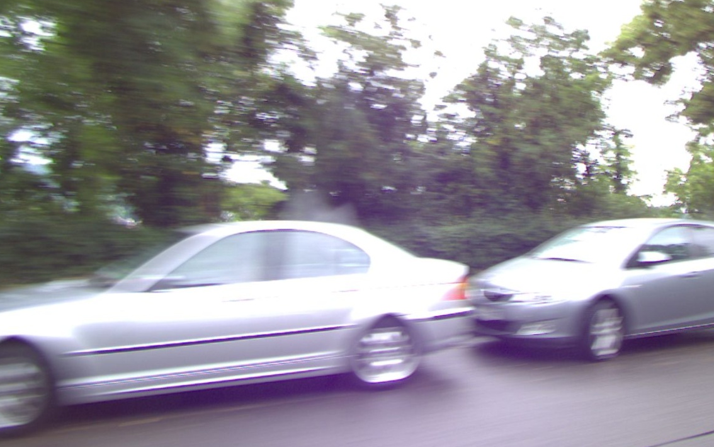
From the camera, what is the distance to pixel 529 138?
50.1 ft

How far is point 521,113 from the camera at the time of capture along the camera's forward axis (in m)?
15.1

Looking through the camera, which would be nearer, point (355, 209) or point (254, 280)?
point (254, 280)

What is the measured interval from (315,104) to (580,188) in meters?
9.34

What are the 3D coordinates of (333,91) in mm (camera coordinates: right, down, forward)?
(-465, -2573, 12664)

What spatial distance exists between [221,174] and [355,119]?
2.86 meters

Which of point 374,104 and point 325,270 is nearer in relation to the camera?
point 325,270

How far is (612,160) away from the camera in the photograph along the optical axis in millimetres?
25547

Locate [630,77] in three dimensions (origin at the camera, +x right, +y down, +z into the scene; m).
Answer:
(7.98, -4.09, 17.25)

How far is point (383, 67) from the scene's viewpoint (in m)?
13.5

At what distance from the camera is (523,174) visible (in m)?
14.8

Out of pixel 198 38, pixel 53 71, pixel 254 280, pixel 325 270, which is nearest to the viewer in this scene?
pixel 254 280

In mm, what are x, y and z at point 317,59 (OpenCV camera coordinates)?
(-740, -2992, 11827)

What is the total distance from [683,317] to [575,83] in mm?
10351

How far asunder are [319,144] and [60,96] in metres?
4.44

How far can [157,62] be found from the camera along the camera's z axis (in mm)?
7189

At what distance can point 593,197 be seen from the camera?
1754 cm

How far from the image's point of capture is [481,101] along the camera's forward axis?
16288 millimetres

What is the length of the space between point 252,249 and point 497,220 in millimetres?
8730

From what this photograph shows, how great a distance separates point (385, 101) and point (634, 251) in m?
7.59

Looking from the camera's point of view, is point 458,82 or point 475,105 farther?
point 475,105

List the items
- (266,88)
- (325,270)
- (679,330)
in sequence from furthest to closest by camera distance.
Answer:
(266,88)
(679,330)
(325,270)

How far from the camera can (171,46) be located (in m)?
7.13
